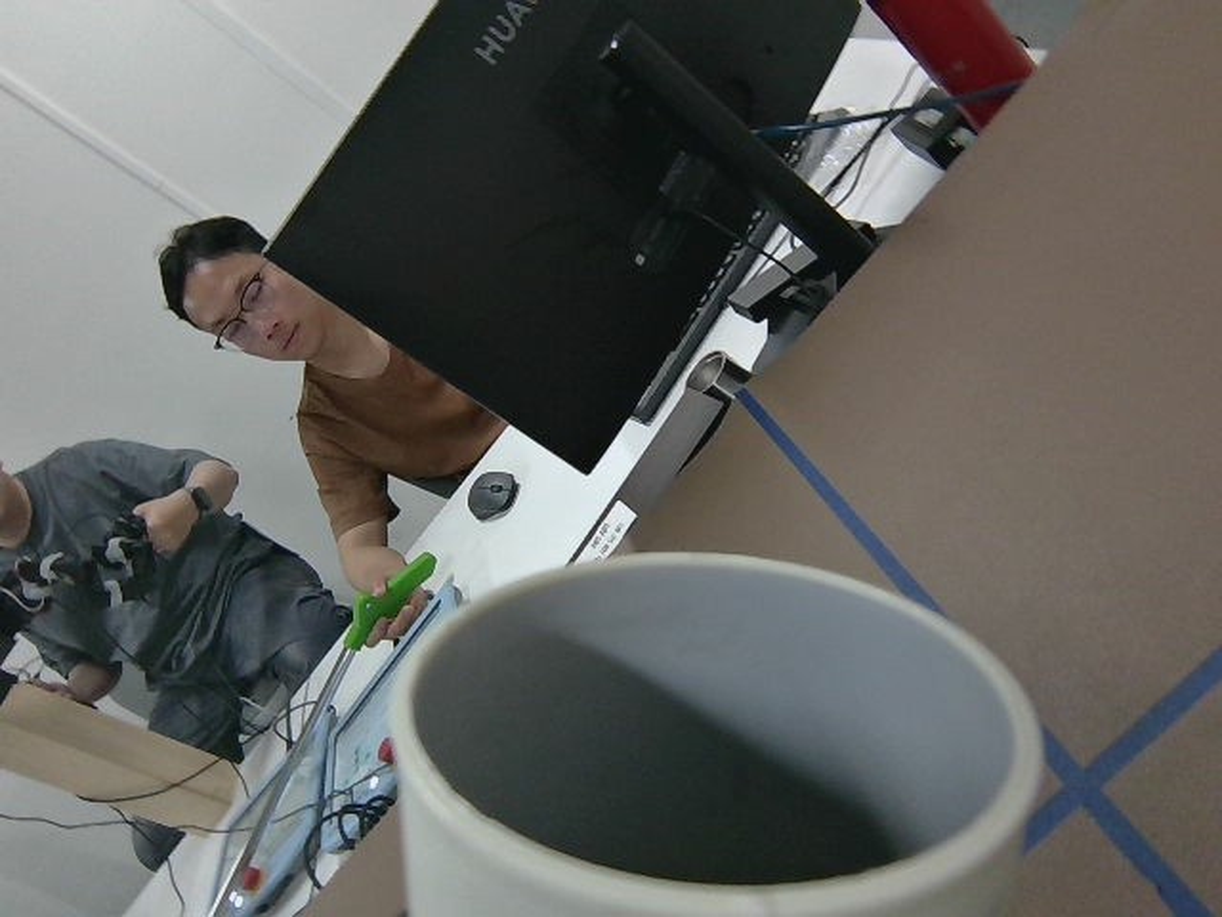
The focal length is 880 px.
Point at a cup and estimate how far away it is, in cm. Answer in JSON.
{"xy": [863, 726], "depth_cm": 14.8}
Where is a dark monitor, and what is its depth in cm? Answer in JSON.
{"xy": [485, 218], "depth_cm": 69.5}
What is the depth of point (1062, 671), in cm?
38.1
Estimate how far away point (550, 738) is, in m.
0.15
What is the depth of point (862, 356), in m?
0.60
